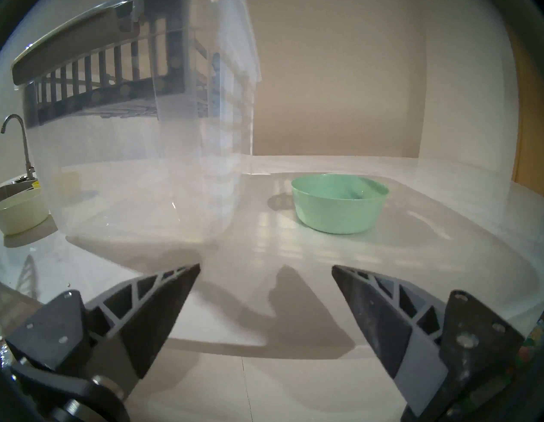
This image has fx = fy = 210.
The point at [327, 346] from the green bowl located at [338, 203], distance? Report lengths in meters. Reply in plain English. Close to 0.132 m.
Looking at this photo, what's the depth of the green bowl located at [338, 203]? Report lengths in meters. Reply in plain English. That's 0.207 m.
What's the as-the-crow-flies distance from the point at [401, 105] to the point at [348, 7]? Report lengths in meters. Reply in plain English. I get 0.583 m.
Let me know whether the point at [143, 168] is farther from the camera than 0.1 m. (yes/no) yes
